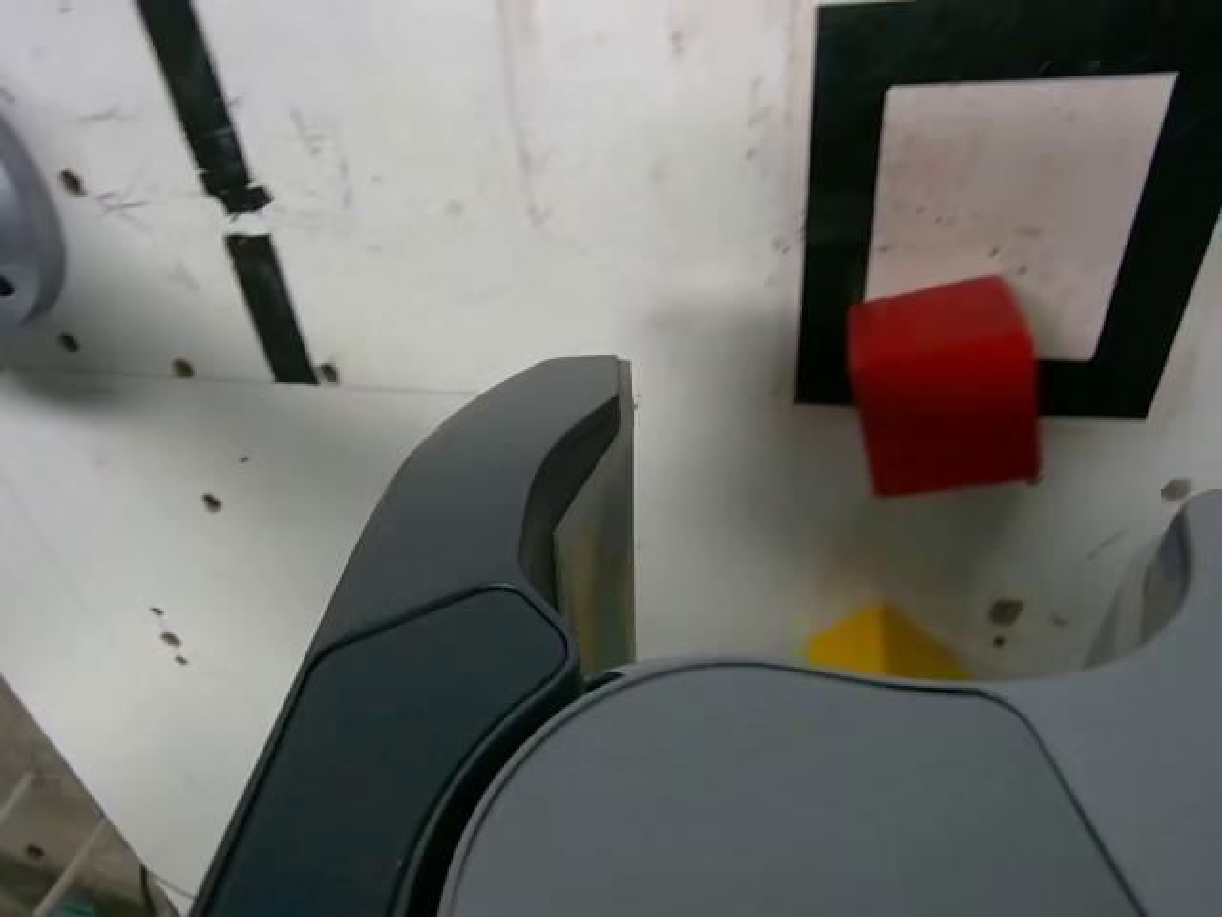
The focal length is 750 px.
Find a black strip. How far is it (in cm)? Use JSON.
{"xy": [252, 253], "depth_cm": 24.5}
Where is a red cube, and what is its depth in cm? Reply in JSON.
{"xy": [944, 367], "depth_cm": 17.2}
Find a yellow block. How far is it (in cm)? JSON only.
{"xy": [875, 640], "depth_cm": 25.5}
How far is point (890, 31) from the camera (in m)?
0.167
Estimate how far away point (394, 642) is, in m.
0.072
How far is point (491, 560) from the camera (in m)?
0.079
